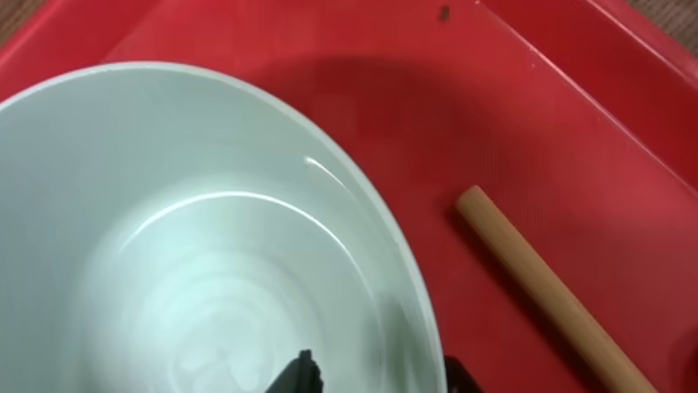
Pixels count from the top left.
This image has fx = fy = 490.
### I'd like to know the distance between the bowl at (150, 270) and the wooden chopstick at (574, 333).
10.8 centimeters

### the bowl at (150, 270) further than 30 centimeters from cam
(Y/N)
N

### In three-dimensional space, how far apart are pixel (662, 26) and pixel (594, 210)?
4.9 centimeters

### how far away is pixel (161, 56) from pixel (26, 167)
5.7 centimeters

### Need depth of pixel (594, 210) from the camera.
11.2 centimeters

